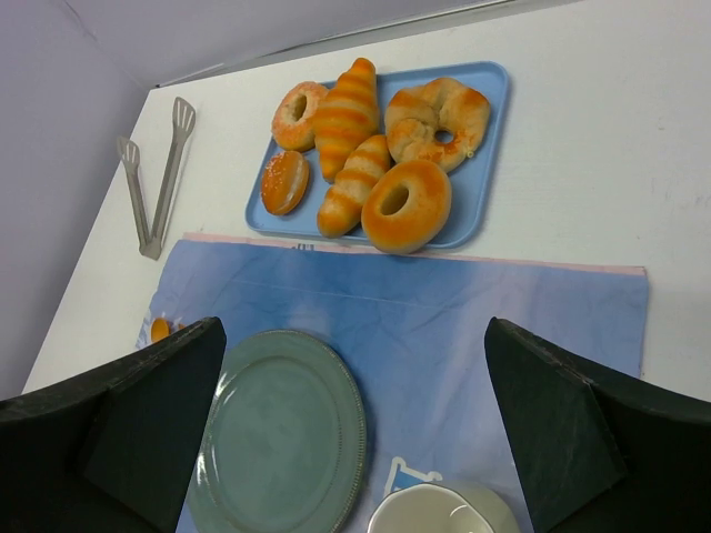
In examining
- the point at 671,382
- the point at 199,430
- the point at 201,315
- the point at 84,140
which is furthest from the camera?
the point at 84,140

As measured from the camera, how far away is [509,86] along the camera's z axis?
1.506ft

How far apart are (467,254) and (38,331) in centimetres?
73.4

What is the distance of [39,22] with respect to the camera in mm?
707

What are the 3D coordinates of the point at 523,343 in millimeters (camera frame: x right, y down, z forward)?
(45, 21, 114)

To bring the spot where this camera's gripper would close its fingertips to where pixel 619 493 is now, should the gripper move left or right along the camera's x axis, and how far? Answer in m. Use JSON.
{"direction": "right", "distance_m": 0.045}

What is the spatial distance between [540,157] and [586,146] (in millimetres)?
39

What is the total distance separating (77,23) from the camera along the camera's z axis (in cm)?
74.8

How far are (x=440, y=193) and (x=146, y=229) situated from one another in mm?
493

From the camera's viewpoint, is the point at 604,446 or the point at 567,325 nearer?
the point at 604,446

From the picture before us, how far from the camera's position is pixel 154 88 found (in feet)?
2.82

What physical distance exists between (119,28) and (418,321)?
72.6cm

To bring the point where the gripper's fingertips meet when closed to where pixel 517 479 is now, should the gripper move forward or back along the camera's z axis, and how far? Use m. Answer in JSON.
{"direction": "forward", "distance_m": 0.179}

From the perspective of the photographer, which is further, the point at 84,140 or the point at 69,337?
the point at 84,140

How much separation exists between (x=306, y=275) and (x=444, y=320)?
0.17 m

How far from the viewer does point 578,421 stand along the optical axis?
3.35 inches

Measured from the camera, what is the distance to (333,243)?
1.623 ft

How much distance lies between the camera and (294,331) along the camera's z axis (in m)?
0.46

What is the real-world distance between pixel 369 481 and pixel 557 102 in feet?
1.30

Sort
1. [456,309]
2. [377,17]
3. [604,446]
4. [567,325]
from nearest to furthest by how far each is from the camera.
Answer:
[604,446] → [567,325] → [456,309] → [377,17]

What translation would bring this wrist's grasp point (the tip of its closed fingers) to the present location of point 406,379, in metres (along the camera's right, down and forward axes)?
(0.049, 0.083, 0.248)

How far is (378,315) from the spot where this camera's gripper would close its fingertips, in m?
0.29

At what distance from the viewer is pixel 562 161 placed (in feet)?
1.32

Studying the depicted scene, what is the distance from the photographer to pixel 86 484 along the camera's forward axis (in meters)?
0.07

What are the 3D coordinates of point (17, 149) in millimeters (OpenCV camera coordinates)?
(-539, -186, 697)

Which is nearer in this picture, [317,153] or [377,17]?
[317,153]

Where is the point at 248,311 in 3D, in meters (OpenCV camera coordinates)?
(-0.122, 0.055, 0.518)
